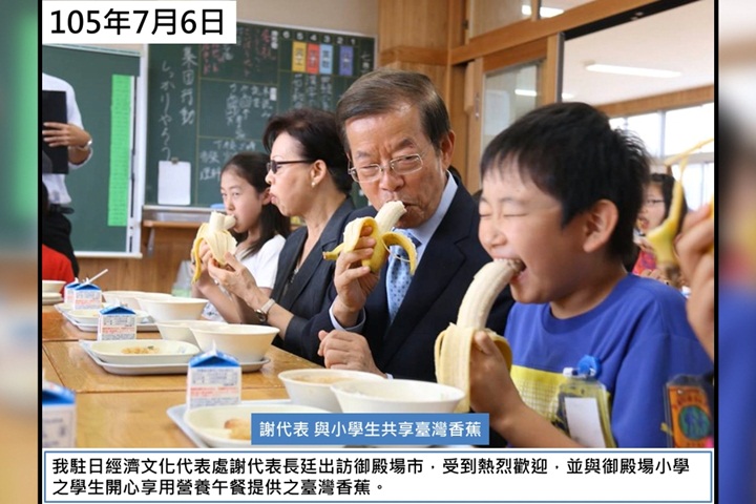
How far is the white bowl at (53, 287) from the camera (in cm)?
166.2
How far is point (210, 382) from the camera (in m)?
1.098
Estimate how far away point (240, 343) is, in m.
1.443
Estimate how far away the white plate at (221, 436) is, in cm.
103.3
